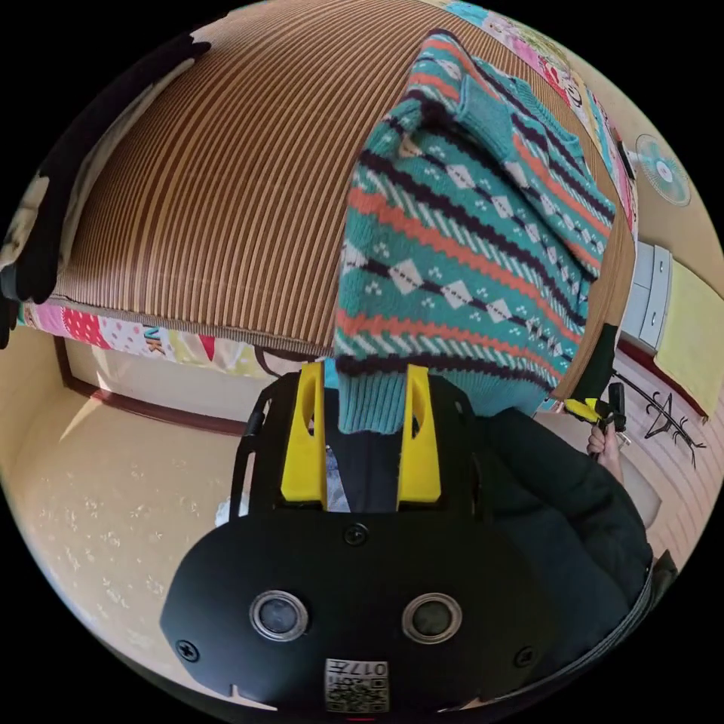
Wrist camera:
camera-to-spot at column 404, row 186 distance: 6.1 in
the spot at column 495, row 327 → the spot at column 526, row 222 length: 6.4 in
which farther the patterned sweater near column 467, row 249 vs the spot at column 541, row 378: the spot at column 541, row 378
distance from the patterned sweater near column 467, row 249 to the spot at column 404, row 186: 3.9 in
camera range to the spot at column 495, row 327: 10.1 in
